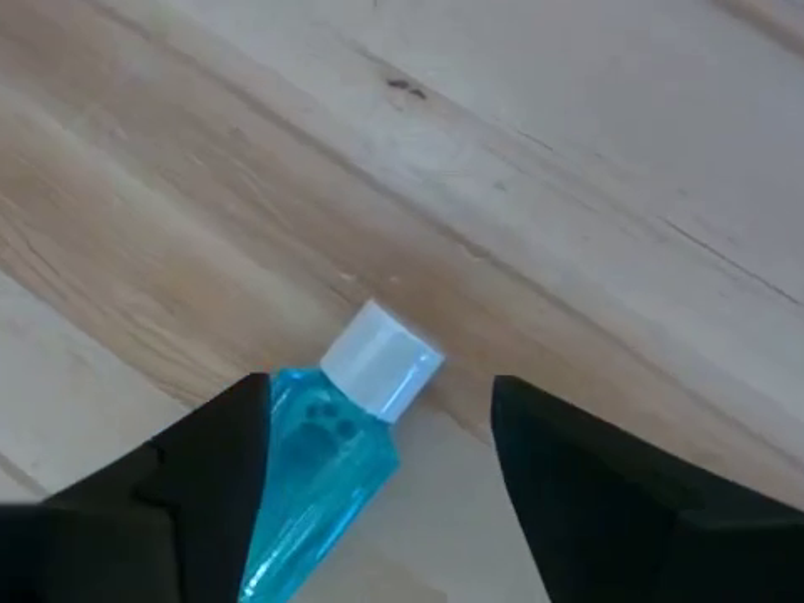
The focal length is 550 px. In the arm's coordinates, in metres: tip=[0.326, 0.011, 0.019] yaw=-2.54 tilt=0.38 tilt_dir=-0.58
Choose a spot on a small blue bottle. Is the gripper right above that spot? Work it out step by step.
Small blue bottle: pixel (339, 402)
Where the gripper would land: (383, 387)
Offset right in the picture ≈ -0.010 m
Offset up in the picture ≈ -0.004 m
Picture right, in the arm's axes = (cos(yaw), sin(yaw)) = (cos(-2.54), sin(-2.54)) = (-0.824, -0.566)
Picture up, in the arm's axes = (-sin(yaw), cos(yaw)) = (0.566, -0.824)
Move = offset right × picture right + offset up × picture up = -0.010 × (-0.824, -0.566) + (-0.004) × (0.566, -0.824) = (0.006, 0.009) m
Goal = tip + move = (0.326, 0.011) + (0.006, 0.009) = (0.332, 0.020) m
Distance to move = √(0.006² + 0.009²) = 0.011 m
Lined up (within 0.02 m)? 0.011 < 0.02, so yes
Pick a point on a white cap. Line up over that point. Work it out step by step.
White cap: pixel (381, 362)
Where the gripper would land: (383, 387)
Offset right in the picture ≈ 0.000 m
Offset up in the picture ≈ 0.005 m
Picture right, in the arm's axes = (cos(yaw), sin(yaw)) = (cos(-2.54), sin(-2.54)) = (-0.824, -0.566)
Picture up, in the arm's axes = (-sin(yaw), cos(yaw)) = (0.566, -0.824)
Move = offset right × picture right + offset up × picture up = 0.000 × (-0.824, -0.566) + 0.005 × (0.566, -0.824) = (0.003, -0.004) m
Goal = tip + move = (0.326, 0.011) + (0.003, -0.004) = (0.329, 0.007) m
Distance to move = √(0.003² + (-0.004)²) = 0.005 m
Lined up already (within 0.02 m)? 0.005 < 0.02, so yes
